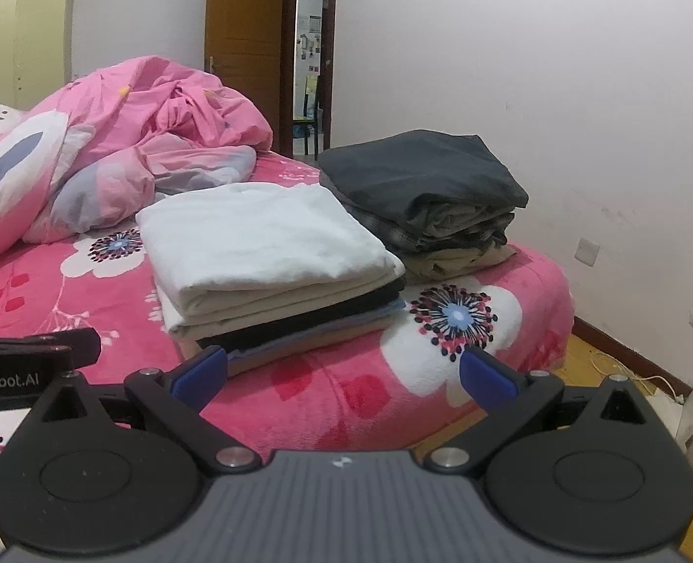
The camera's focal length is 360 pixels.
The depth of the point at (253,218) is 368 mm.
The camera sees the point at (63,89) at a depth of 711 mm.
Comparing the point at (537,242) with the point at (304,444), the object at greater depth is the point at (537,242).
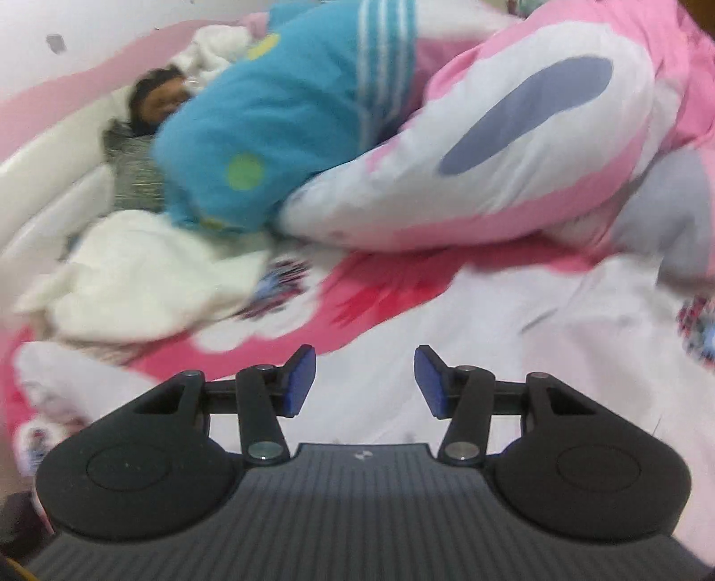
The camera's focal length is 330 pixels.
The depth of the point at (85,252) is 470 mm.
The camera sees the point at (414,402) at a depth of 276 mm.
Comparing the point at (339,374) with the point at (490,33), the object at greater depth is the point at (490,33).
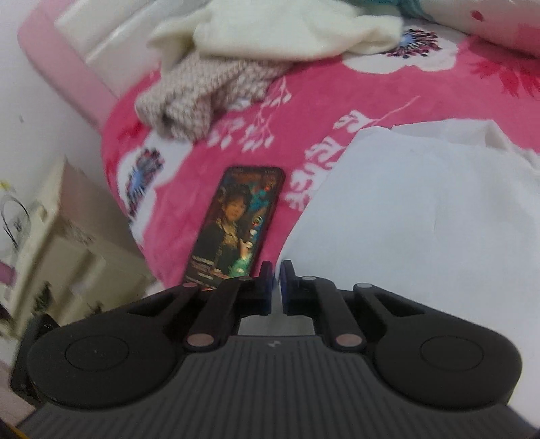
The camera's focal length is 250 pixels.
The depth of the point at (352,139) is 242 mm.
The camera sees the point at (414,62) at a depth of 293 mm.
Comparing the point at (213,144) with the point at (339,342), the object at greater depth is the point at (213,144).
